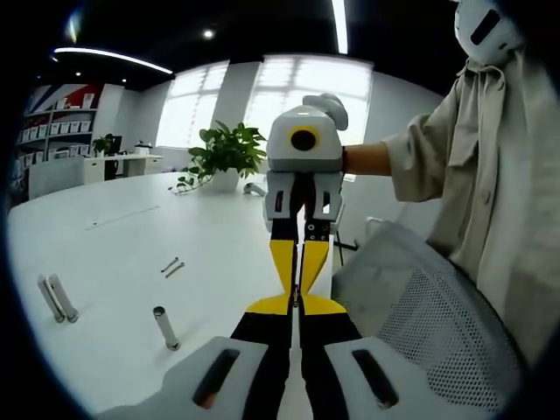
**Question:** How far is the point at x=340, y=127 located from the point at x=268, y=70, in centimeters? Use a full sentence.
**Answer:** Going straight from the point at x=340, y=127 to the point at x=268, y=70 covers 304 cm.

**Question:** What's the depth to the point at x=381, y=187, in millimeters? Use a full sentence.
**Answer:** Seen from the camera, the point at x=381, y=187 lies at a depth of 2236 mm.

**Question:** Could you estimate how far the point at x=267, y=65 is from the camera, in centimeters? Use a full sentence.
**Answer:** Relative to the camera, the point at x=267, y=65 sits at a depth of 225 cm.

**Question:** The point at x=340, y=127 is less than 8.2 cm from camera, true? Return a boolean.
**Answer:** False

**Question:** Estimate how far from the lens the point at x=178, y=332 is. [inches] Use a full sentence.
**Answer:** The point at x=178, y=332 sits 6 in from the camera.

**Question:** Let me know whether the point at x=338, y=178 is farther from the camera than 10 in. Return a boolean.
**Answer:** False

